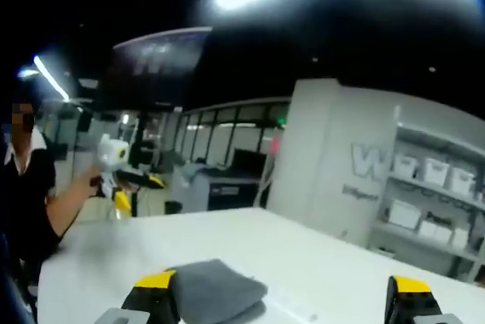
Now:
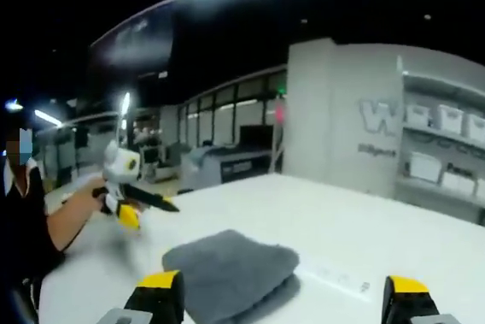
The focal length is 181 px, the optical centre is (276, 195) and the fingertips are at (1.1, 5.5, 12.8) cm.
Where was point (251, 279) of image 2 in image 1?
[231, 298]
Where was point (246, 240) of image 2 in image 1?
[229, 269]
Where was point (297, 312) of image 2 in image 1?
out of view
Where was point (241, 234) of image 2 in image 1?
[225, 264]
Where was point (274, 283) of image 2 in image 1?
[247, 304]
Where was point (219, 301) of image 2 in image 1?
[207, 310]
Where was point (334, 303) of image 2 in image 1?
out of view
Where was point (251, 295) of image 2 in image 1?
[230, 310]
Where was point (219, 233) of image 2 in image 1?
[207, 261]
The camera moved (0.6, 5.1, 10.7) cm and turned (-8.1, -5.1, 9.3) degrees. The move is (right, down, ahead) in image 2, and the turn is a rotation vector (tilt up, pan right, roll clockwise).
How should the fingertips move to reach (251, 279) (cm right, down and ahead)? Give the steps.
In image 1: (231, 298)
Lens distortion: too large to triangulate
Depth by eye ≈ 25.3 cm
Right of the camera ≈ -3.8 cm
Down from the camera ≈ 12.7 cm
From the fingertips = (right, down, depth) - fingertips = (-3.8, 12.7, 25.3) - (1.1, 5.5, 12.8) = (-4.9, 7.2, 12.5) cm
Between the fingers? no
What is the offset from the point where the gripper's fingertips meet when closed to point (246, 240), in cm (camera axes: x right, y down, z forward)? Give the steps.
In image 1: (229, 269)
Lens distortion: too large to triangulate
Depth by eye ≈ 33.2 cm
Right of the camera ≈ -5.7 cm
Down from the camera ≈ 8.5 cm
From the fingertips = (right, down, depth) - fingertips = (-5.7, 8.5, 33.2) - (1.1, 5.5, 12.8) = (-6.8, 3.0, 20.4) cm
Between the fingers? no
